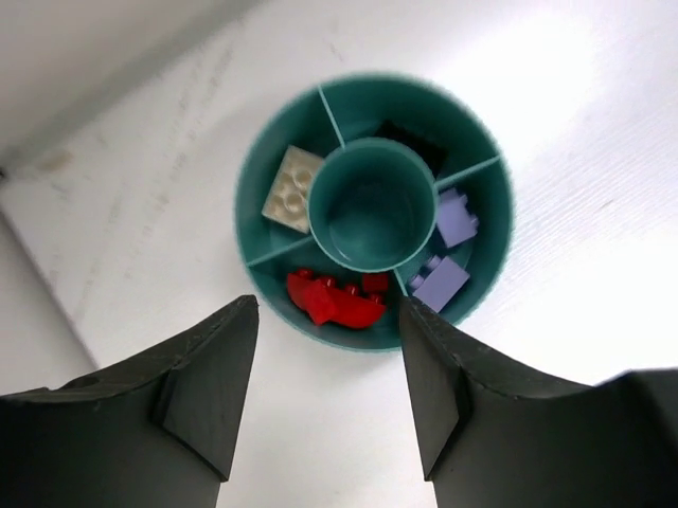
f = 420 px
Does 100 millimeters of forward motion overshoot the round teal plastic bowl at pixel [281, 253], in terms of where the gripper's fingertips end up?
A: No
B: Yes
B: Yes
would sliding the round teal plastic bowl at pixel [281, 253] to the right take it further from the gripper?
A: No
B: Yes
A: No
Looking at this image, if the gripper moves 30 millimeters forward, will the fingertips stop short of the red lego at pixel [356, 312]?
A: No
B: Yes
B: Yes
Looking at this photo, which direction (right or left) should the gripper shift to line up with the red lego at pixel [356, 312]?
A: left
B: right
B: right
